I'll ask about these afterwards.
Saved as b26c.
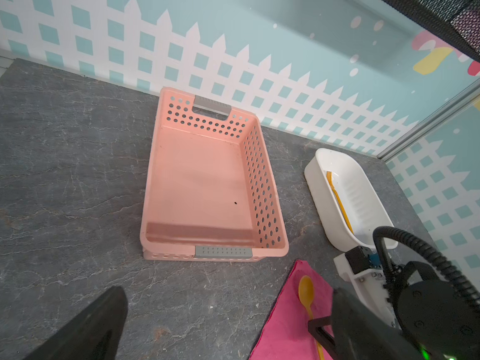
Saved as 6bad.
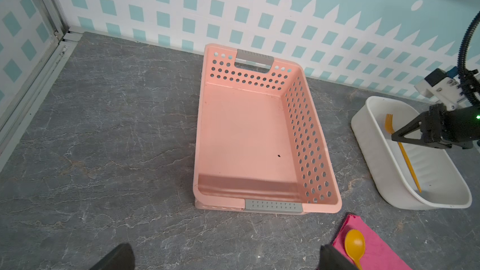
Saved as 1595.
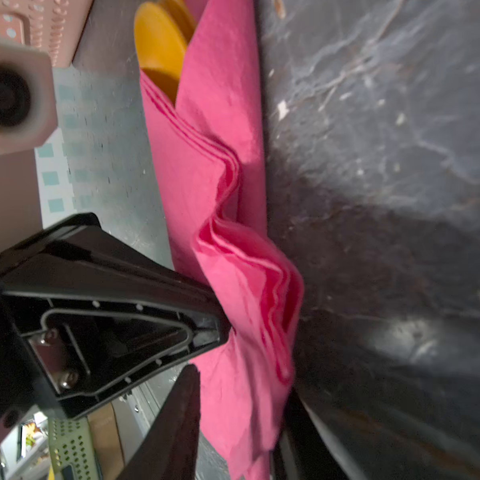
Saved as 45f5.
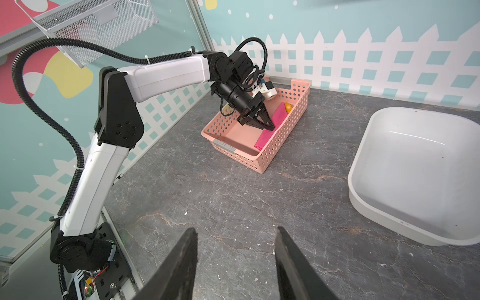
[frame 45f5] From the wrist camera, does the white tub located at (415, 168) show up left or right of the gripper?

right

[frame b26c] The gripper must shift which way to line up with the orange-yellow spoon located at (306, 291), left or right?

right

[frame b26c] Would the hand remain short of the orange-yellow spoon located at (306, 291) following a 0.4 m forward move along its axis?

no

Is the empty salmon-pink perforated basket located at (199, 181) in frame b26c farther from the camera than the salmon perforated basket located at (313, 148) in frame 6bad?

yes

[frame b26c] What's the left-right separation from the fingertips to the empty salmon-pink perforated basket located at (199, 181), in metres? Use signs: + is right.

-0.049

